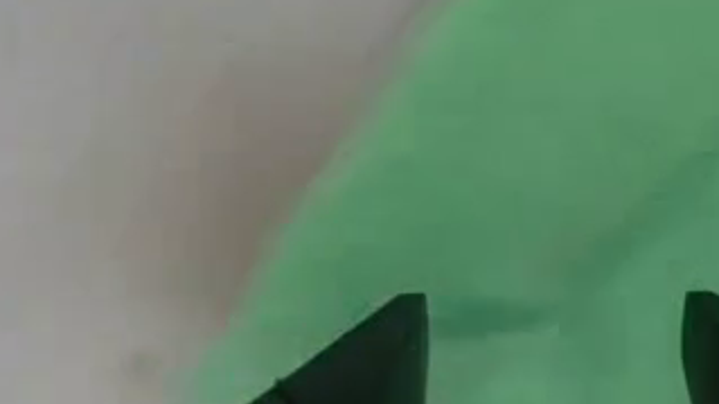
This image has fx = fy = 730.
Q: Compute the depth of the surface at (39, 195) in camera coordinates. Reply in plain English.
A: The surface at (39, 195) is at a depth of 0.160 m.
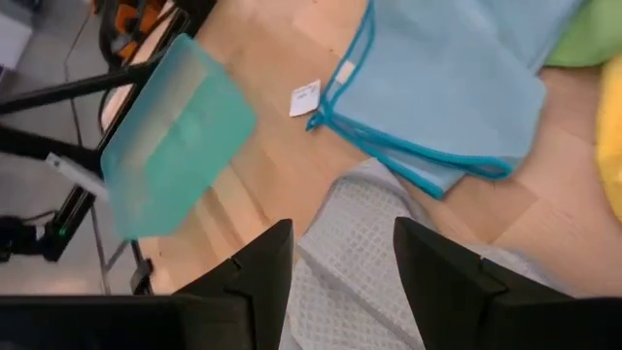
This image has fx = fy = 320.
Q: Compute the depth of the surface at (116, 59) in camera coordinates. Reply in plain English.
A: The surface at (116, 59) is at a depth of 2.008 m.
